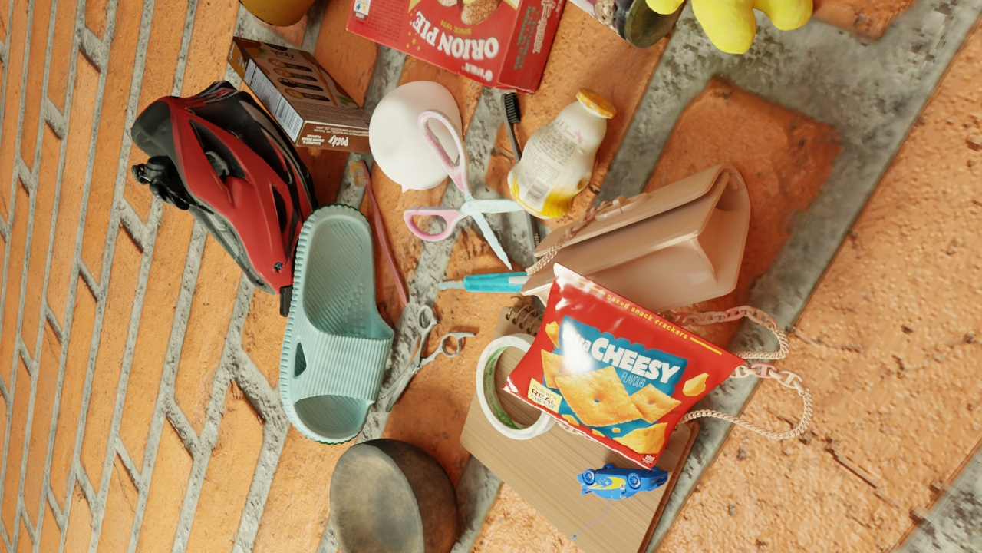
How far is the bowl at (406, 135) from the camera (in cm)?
73.3
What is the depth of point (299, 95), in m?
0.801
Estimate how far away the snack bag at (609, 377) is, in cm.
49.3
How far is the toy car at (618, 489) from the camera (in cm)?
56.2
